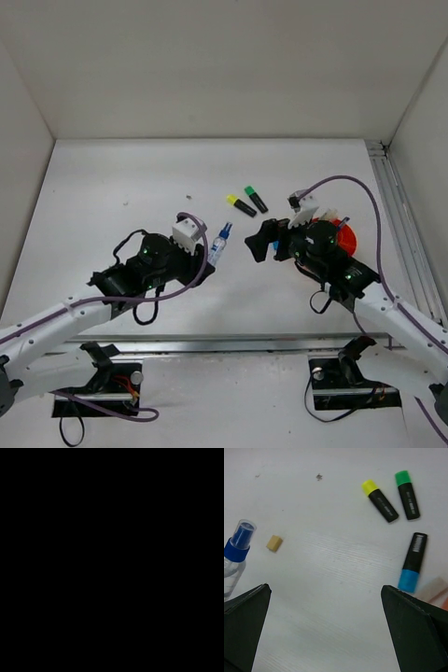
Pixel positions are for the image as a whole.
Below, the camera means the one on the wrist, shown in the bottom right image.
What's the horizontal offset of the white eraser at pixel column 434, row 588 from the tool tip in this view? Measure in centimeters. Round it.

17 right

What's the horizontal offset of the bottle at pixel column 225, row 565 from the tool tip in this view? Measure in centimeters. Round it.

10 left

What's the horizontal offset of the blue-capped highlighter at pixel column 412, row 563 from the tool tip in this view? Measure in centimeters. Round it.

14 right

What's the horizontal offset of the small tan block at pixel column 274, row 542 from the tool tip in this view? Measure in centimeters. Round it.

11 left

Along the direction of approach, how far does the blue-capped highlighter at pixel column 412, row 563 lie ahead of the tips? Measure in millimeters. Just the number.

118

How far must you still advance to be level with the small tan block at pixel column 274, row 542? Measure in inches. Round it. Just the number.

9

